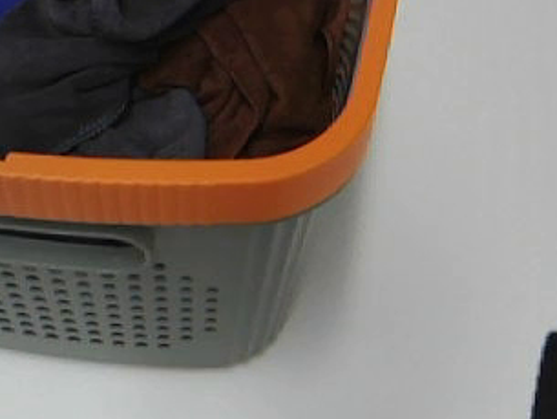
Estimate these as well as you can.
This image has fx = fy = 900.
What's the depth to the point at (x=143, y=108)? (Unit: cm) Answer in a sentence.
From the viewpoint of this photo, the point at (x=143, y=108) is 44.6 centimeters away.

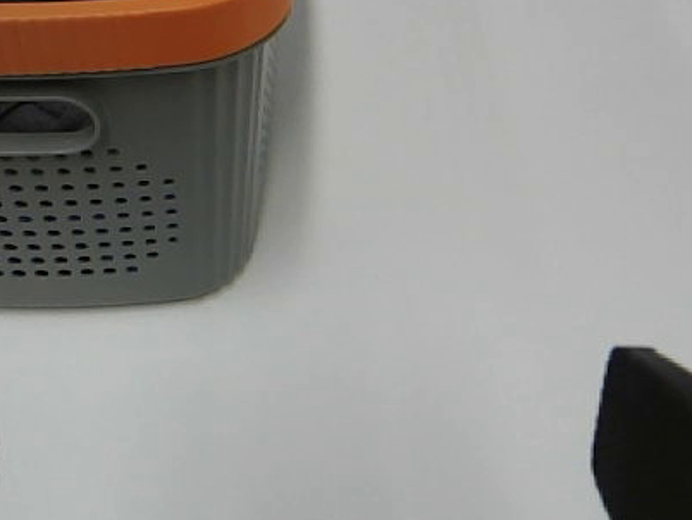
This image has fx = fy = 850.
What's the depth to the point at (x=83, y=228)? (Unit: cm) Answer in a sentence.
From the viewpoint of this photo, the point at (x=83, y=228) is 36.4 centimeters away.

